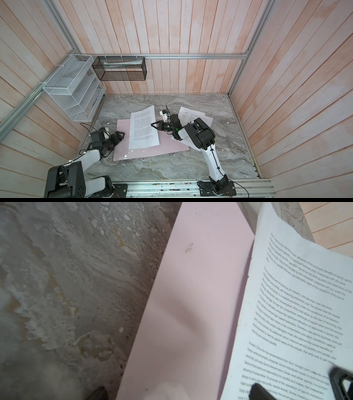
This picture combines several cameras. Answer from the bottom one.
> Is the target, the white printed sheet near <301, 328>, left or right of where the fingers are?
right
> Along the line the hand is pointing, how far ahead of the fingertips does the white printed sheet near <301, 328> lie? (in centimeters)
10.1
